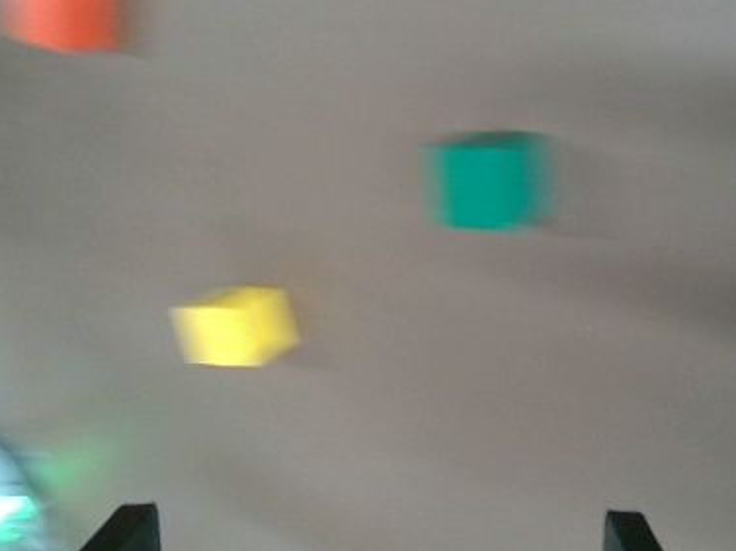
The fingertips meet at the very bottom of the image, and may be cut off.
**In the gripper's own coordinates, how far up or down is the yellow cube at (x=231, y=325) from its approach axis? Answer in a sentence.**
The gripper's vertical error to the yellow cube at (x=231, y=325), expressed in its own frame, is 4.6cm down.

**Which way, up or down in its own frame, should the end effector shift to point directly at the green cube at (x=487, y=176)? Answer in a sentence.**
In gripper coordinates, pointing straight at the green cube at (x=487, y=176) requires the gripper to move up.

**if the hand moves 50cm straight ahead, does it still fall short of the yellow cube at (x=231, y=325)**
No

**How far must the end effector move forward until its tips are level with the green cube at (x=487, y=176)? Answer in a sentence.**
To be level with the green cube at (x=487, y=176), the gripper must still advance 27.3cm.

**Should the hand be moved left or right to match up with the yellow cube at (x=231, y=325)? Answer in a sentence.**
Aligning the TCP with the yellow cube at (x=231, y=325) requires a shift to the left.

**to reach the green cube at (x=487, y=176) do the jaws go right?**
Yes

